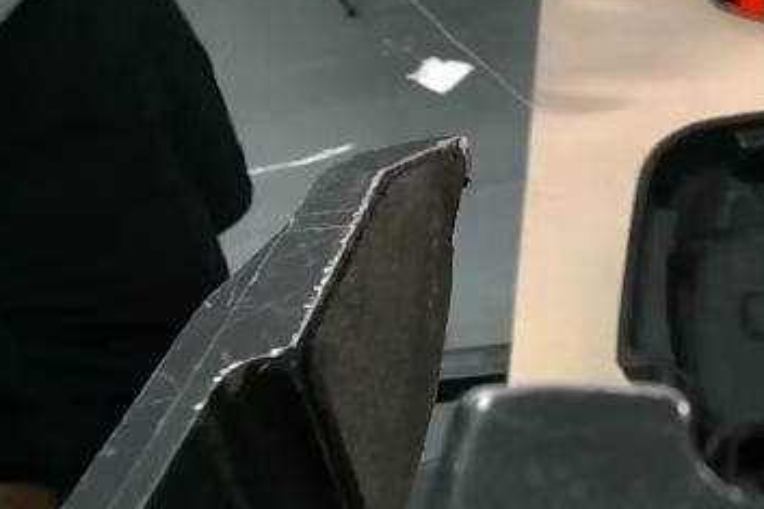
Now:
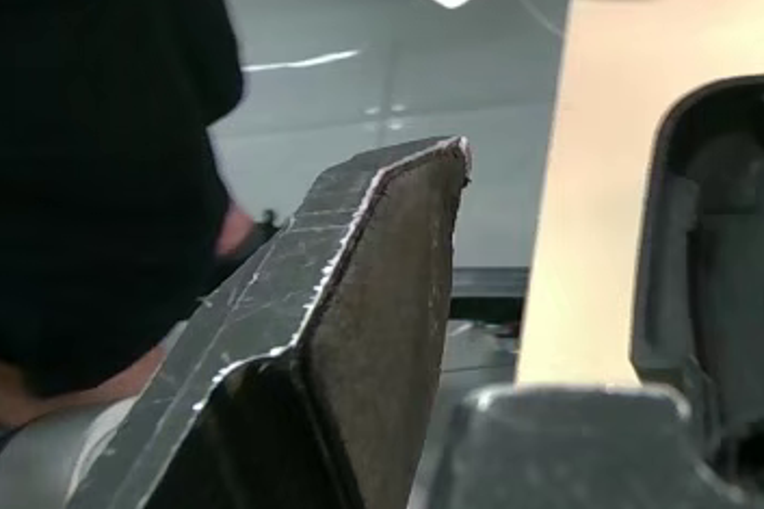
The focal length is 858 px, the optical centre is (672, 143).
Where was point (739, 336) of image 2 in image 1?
[719, 347]
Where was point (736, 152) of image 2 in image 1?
[708, 188]
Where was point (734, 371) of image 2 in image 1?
[717, 378]
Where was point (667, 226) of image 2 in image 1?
[648, 254]
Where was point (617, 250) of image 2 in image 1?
[607, 285]
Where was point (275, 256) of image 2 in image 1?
on the gripper
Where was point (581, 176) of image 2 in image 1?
[570, 223]
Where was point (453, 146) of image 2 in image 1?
on the gripper
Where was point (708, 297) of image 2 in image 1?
[690, 316]
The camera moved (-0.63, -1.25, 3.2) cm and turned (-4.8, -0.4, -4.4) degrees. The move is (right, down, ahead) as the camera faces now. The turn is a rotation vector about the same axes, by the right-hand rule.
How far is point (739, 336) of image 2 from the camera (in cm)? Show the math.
Same point in image 1: (719, 347)
Lens distortion: small
Without the rotation = (719, 347) rotated by (4.8, 0.4, 4.4) degrees = (711, 276)
Disparity in y = 276 - 336 = -60 px
Pixels from centre = 276 - 143 = 133 px
Depth = (focal length × move down - pixels from centre × move ahead) / disparity = (858 × (-1.25) - 133 × 3.2) / (-60) = (-1072.5 - 425.6) / (-60) = -1498.1 / (-60) = 25.0 cm
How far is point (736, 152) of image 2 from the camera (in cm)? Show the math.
Same point in image 1: (708, 188)
Lens distortion: small
Without the rotation = (708, 188) rotated by (4.8, 0.4, 4.4) degrees = (713, 119)
Disparity in y = 119 - 152 = -33 px
Pixels from centre = 119 - 143 = -24 px
Depth = (focal length × move down - pixels from centre × move ahead) / disparity = (858 × (-1.25) - (-24) × 3.2) / (-33) = (-1072.5 - (-76.8)) / (-33) = -995.7 / (-33) = 30.2 cm
